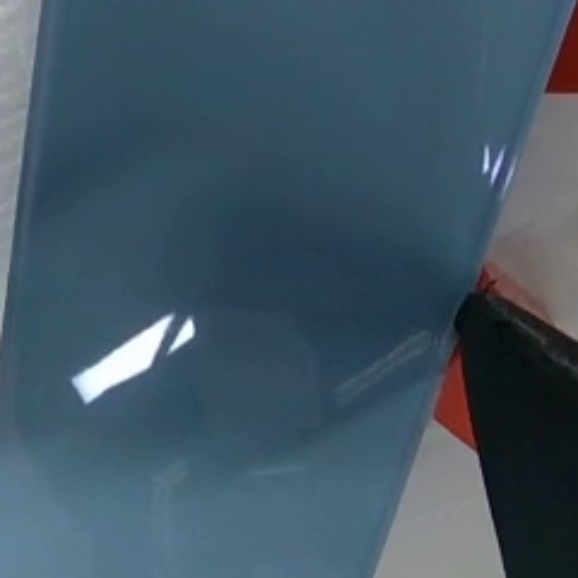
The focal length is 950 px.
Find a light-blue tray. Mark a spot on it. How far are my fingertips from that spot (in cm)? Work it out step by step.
Where the fingertips would meet: at (199, 310), depth ≈ 14.9 cm
Light-blue tray: at (295, 56), depth ≈ 13.1 cm
Forward = object depth - fingertip depth = 13.1 - 14.9 = -1.8 cm
Right of the fingertips ≈ 1.4 cm
Down from the fingertips ≈ -3.7 cm
Total distance = √(forward² + right² + down²) = √((-1.8)² + 1.4² + (-3.7)²) = 4.3 cm
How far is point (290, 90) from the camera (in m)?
0.13
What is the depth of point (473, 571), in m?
0.27
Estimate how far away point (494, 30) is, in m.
0.13
